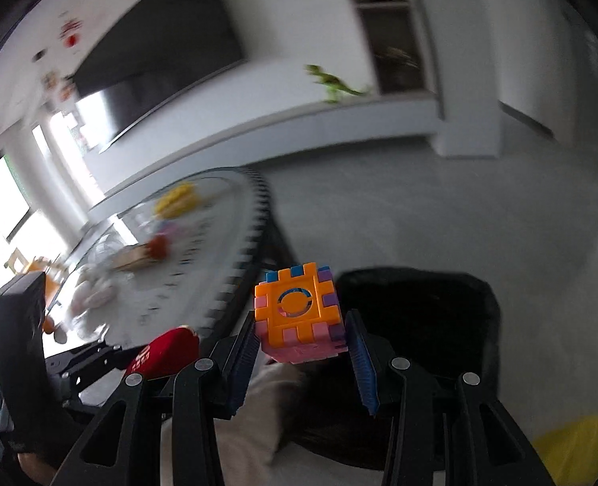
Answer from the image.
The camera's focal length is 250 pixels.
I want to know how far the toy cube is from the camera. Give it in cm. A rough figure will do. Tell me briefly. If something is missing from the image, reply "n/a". The toy cube appears at a camera distance of 10 cm.
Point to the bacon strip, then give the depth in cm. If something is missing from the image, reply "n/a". n/a
